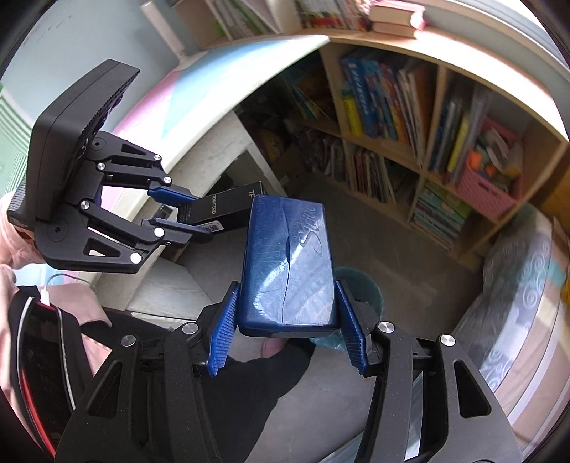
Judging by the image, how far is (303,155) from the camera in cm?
94.6

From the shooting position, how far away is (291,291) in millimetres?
109

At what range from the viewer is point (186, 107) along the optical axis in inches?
12.48

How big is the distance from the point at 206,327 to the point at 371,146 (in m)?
0.71

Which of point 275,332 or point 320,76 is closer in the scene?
point 275,332

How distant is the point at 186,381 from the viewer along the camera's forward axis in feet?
0.16

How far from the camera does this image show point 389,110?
0.53 metres

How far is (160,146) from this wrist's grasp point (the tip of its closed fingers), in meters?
0.30

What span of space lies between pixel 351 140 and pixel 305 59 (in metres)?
0.33

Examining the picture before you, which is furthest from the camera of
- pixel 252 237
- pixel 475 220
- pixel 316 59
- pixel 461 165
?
pixel 475 220

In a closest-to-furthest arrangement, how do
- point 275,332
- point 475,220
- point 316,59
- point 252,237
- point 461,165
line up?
point 275,332 → point 252,237 → point 461,165 → point 316,59 → point 475,220

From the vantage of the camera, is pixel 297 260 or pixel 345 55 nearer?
pixel 297 260

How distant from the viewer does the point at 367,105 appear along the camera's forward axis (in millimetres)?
534

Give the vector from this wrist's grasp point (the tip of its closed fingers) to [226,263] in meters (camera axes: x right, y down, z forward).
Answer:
(-0.299, 0.111, 0.889)

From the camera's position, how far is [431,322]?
2.195 feet

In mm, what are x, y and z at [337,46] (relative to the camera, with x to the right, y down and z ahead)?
(130, -486, 408)

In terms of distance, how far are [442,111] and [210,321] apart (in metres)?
0.57

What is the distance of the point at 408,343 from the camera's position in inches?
2.50

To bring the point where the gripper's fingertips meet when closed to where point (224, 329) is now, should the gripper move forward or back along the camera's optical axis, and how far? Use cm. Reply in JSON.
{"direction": "back", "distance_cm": 4.6}

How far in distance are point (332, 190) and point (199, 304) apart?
2.641 feet

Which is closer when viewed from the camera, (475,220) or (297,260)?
(297,260)

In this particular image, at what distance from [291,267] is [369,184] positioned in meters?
0.86

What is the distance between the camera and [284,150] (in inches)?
33.66

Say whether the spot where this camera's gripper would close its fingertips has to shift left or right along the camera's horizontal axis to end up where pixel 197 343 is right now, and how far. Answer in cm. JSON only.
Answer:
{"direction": "left", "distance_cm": 3.5}

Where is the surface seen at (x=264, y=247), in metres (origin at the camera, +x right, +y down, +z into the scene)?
(-0.013, 0.008, 0.121)

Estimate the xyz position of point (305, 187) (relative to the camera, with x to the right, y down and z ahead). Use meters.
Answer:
(0.088, -0.225, 1.085)

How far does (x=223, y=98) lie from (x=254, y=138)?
0.54 metres
